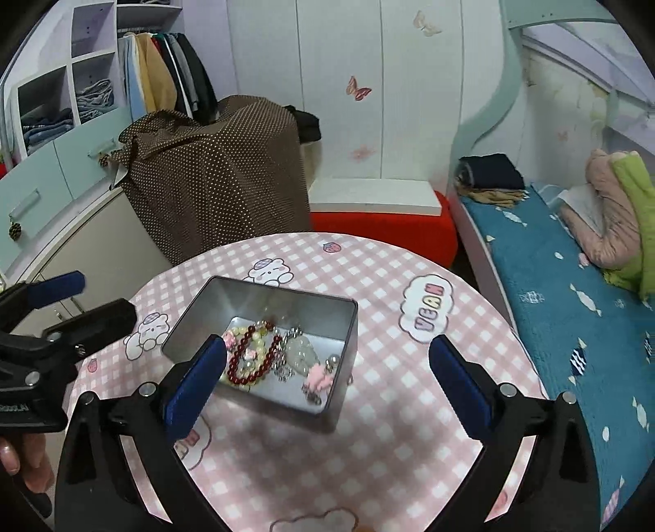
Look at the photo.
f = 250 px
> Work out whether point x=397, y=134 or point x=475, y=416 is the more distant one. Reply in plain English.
From the camera's viewpoint, the farther of point x=397, y=134 and point x=475, y=416 is point x=397, y=134.
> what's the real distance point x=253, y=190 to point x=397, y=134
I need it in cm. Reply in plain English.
Point x=253, y=190 and point x=397, y=134 sit about 82.5 centimetres from each other.
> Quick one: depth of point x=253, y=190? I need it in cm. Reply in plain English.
Relative to the camera, point x=253, y=190 sits at a depth of 69.8 centimetres.
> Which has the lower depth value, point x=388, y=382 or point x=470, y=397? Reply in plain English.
Between point x=388, y=382 and point x=470, y=397, the one closer to the camera is point x=470, y=397.
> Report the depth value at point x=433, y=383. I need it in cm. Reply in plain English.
Seen from the camera, point x=433, y=383 lies at a depth of 19.5 centimetres.
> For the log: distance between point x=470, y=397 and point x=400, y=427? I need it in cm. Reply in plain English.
As the crow flies, point x=470, y=397 to point x=400, y=427 is 13.3 centimetres.
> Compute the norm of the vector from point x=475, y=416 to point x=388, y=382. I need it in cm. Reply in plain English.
From point x=475, y=416 to point x=388, y=382 it is 15.0 centimetres.
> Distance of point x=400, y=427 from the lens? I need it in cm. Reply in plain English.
Point x=400, y=427 has a depth from the camera of 17.0 centimetres.
